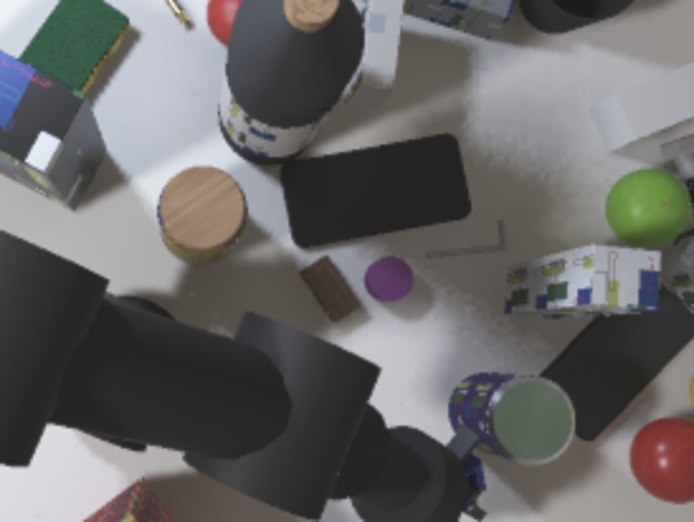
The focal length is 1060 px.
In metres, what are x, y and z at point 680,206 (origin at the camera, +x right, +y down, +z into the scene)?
(0.265, -0.044, 0.911)

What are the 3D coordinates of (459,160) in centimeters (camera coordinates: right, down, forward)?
(9.4, -8.6, 93.9)

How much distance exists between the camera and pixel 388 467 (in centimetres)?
68.6

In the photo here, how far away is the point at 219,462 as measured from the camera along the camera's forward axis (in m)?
0.59

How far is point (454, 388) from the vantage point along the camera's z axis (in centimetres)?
92.5

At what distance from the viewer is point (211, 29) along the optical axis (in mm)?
890

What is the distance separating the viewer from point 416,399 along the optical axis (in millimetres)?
924

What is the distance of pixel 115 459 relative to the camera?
2.886 feet

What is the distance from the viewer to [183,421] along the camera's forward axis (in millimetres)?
539

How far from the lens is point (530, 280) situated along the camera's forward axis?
2.891 feet

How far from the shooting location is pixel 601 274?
2.479 feet

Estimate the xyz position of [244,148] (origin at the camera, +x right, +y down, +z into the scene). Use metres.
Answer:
(-0.085, -0.093, 0.874)
